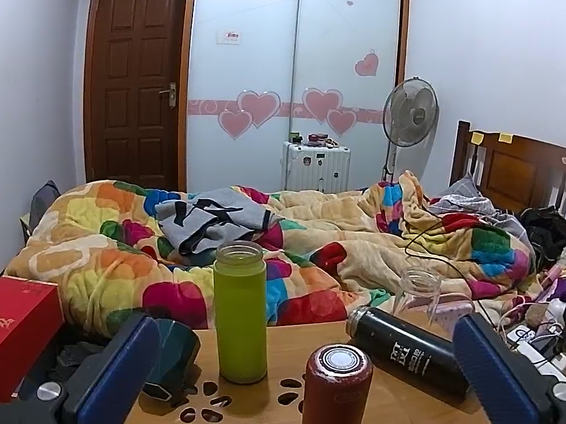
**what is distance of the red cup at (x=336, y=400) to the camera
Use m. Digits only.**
0.286

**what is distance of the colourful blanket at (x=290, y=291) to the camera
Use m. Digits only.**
0.776

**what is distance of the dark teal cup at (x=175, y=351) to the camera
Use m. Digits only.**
0.392

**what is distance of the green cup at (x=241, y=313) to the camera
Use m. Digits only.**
0.397

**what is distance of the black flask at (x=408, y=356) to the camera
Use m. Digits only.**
0.444

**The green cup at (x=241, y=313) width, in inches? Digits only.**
2.5

